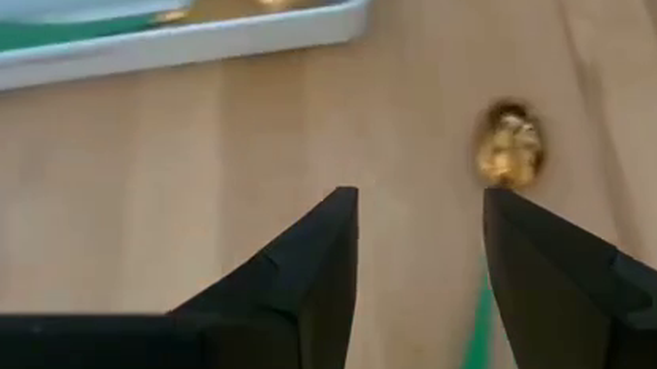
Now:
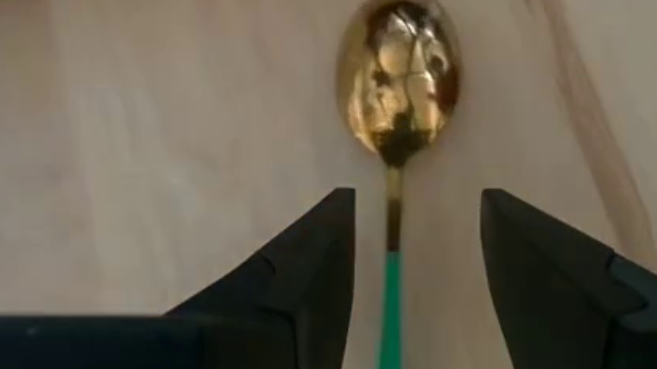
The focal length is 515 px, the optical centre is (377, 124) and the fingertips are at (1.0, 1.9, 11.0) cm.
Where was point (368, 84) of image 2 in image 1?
[492, 151]
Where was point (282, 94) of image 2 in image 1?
[437, 150]
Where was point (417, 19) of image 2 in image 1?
[522, 118]
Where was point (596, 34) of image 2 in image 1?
[627, 146]
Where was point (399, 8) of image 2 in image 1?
[511, 110]
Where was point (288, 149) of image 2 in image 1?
[438, 184]
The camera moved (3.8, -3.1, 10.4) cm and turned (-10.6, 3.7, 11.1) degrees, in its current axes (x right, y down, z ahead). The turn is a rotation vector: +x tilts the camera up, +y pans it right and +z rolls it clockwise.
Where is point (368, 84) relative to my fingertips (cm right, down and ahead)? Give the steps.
In image 1: (492, 151)
Lens distortion: small
Without the rotation = (492, 151) rotated by (10.6, -3.7, -11.1) degrees = (453, 37)
Parallax in x = 453 - 368 = 85 px
Pixels from centre = 453 - 377 = 76 px
Depth = (focal length * move right - pixels from centre * move ahead) / parallax = (515 * 3.8 - 76 * 10.4) / 85 = (1957 - 790.4) / 85 = 1166.6 / 85 = 13.7 cm
Right of the camera = (x - centre x) * depth / focal length = (368 - 377) * 13.7 / 515 = -0.2 cm
Down from the camera = (y - centre y) * depth / focal length = (84 - 124) * 13.7 / 515 = -1.1 cm
From the fingertips = (right, down, depth) - fingertips = (-0.2, -1.1, 13.7) - (1.0, 1.9, 11.0) = (-1.2, -3.0, 2.7) cm
Between the fingers? no
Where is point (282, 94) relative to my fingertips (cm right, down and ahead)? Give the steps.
In image 1: (437, 150)
Lens distortion: small
Without the rotation = (437, 150) rotated by (10.6, -3.7, -11.1) degrees = (399, 46)
Parallax in x = 399 - 282 = 117 px
Pixels from centre = 399 - 377 = 22 px
Depth = (focal length * move right - pixels from centre * move ahead) / parallax = (515 * 3.8 - 22 * 10.4) / 117 = (1957 - 228.8) / 117 = 1728.2 / 117 = 14.8 cm
Right of the camera = (x - centre x) * depth / focal length = (282 - 377) * 14.8 / 515 = -2.7 cm
Down from the camera = (y - centre y) * depth / focal length = (94 - 124) * 14.8 / 515 = -0.9 cm
From the fingertips = (right, down, depth) - fingertips = (-2.7, -0.9, 14.8) - (1.0, 1.9, 11.0) = (-3.7, -2.8, 3.8) cm
Between the fingers? no
